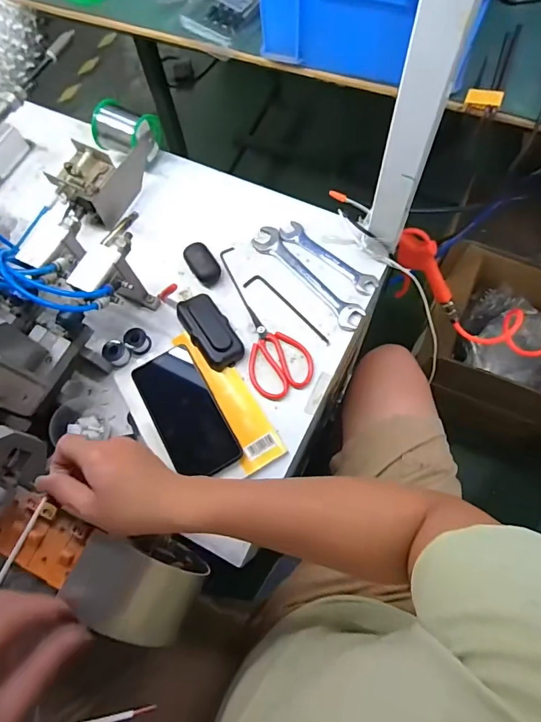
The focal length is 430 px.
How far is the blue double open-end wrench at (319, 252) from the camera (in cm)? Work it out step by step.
Opposite edges: (279, 229), (373, 292)
Real span across the line of sight ~ 15.8 cm
Span in pixels = sqrt((373 - 279)**2 + (292 - 229)**2) = 113 px
Distance from the camera = focal length * real span / span in pixels = 430 * 15.8 / 113 = 60.1 cm
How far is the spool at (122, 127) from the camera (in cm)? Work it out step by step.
Opposite edges: (91, 118), (162, 144)
Real span across the line of sight ~ 11.3 cm
Span in pixels = sqrt((162 - 91)**2 + (144 - 118)**2) = 76 px
Distance from the camera = focal length * real span / span in pixels = 430 * 11.3 / 76 = 63.9 cm
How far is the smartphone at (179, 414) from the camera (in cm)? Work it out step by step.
Opposite edges: (154, 358), (217, 474)
Real span across the line of sight ~ 16.3 cm
Span in pixels = sqrt((217 - 154)**2 + (474 - 358)**2) = 132 px
Distance from the camera = focal length * real span / span in pixels = 430 * 16.3 / 132 = 53.1 cm
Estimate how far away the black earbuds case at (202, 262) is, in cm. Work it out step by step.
Opposite edges: (188, 245), (216, 284)
Real span across the line of sight ~ 6.6 cm
Span in pixels = sqrt((216 - 188)**2 + (284 - 245)**2) = 48 px
Distance from the camera = focal length * real span / span in pixels = 430 * 6.6 / 48 = 59.1 cm
